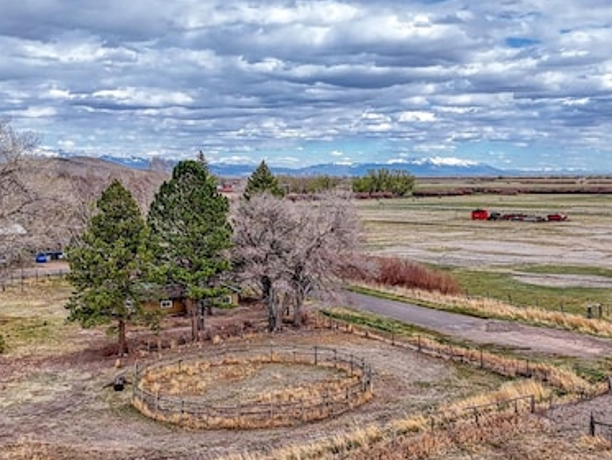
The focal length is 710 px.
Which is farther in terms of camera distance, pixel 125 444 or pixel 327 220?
pixel 327 220

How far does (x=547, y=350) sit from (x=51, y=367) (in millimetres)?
25928

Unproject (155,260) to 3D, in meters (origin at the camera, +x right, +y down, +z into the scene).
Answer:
(-8.88, 1.80, 42.21)

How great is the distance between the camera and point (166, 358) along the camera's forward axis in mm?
37518

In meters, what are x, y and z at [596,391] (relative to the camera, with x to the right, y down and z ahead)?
(12.43, 6.92, 30.14)

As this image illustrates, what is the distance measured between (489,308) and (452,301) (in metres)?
4.00

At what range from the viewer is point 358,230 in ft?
151

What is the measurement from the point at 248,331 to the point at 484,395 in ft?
59.1

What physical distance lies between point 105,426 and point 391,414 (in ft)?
36.4

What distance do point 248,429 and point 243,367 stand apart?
9047mm

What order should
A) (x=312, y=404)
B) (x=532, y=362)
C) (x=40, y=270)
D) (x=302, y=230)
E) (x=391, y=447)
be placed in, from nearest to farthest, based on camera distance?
(x=391, y=447), (x=312, y=404), (x=532, y=362), (x=302, y=230), (x=40, y=270)

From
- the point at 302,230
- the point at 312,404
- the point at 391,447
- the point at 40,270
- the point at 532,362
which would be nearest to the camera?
the point at 391,447

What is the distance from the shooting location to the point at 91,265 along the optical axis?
123 ft

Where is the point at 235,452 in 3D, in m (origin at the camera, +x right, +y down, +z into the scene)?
(-2.40, 7.58, 24.28)

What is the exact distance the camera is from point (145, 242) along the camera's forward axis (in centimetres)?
3887

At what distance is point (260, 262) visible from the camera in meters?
44.1

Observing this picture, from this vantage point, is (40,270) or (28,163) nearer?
(28,163)

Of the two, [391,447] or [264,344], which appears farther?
[264,344]

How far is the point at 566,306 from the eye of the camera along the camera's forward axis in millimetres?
50408

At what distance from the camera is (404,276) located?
61.5 metres

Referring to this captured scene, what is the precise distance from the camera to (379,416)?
2793 cm

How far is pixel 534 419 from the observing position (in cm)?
2656

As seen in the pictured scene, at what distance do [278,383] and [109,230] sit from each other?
12759mm
